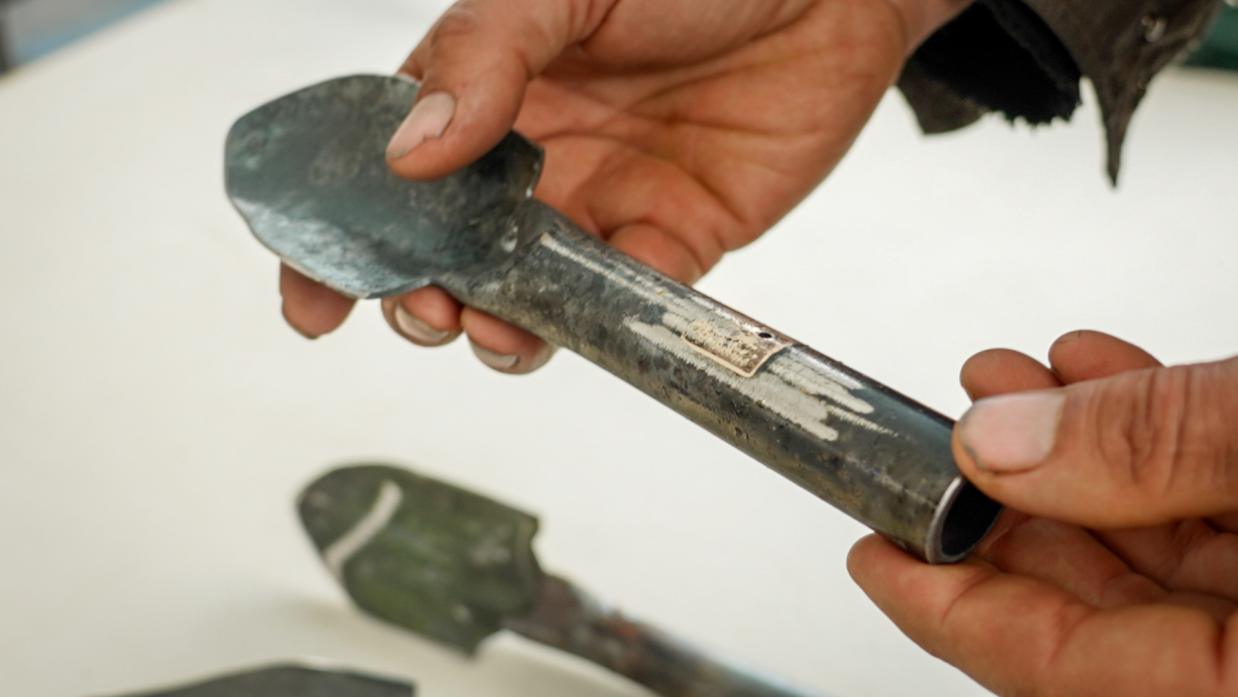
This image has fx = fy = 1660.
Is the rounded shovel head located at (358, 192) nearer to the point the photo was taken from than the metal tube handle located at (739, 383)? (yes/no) No.
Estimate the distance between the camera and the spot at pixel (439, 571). 488 mm.
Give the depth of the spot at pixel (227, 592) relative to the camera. 492 mm.
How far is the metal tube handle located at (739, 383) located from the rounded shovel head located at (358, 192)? 138 mm.
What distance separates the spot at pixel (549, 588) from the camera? 479 mm.
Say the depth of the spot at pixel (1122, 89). 483 mm.
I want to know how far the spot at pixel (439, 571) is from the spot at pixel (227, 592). 64 mm.
